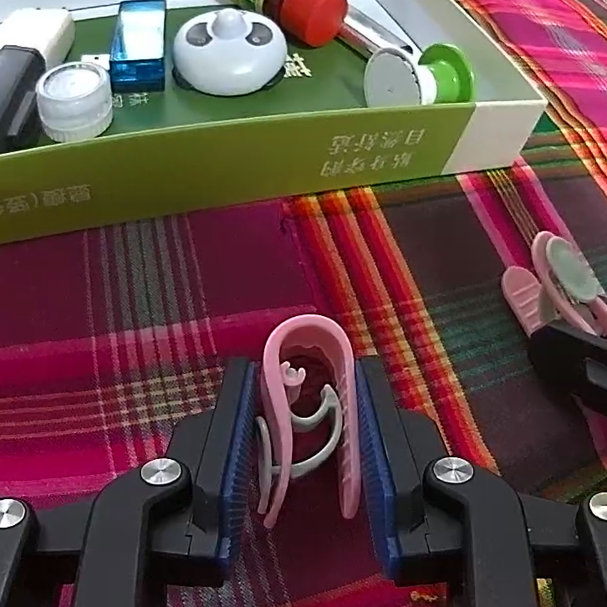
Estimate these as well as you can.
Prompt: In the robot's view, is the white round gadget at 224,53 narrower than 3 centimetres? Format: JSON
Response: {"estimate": false}

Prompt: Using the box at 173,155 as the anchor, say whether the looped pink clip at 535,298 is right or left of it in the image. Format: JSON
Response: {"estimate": "right"}

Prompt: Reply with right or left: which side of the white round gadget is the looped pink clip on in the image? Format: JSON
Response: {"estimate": "right"}

